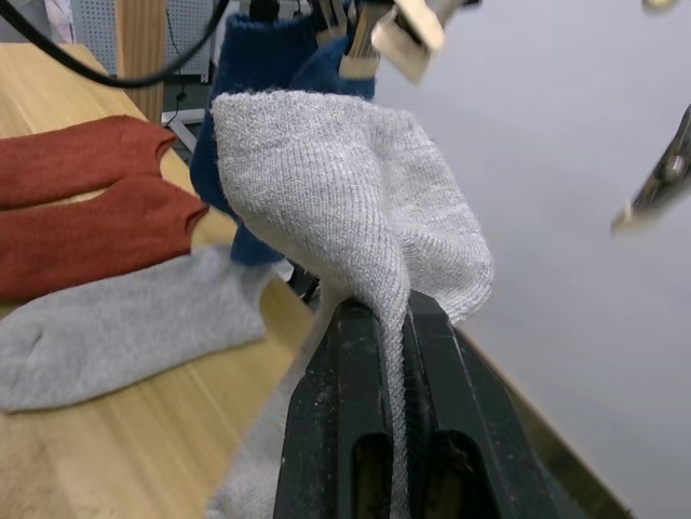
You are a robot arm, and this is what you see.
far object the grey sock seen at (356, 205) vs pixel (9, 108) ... pixel (9, 108)
